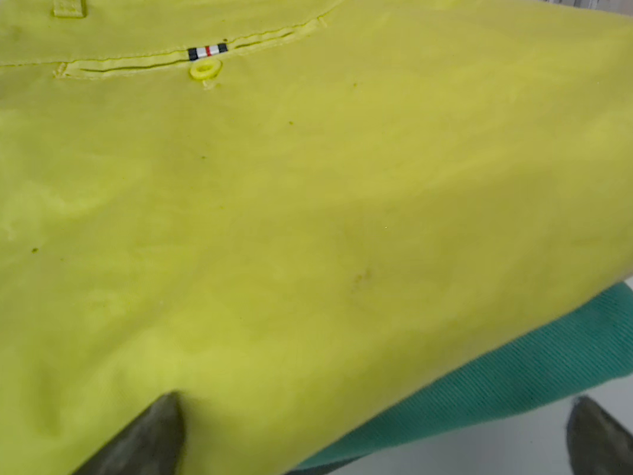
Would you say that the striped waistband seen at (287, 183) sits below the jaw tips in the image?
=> no
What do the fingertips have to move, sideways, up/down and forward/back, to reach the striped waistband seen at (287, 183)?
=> left 30 mm; up 26 mm; forward 67 mm
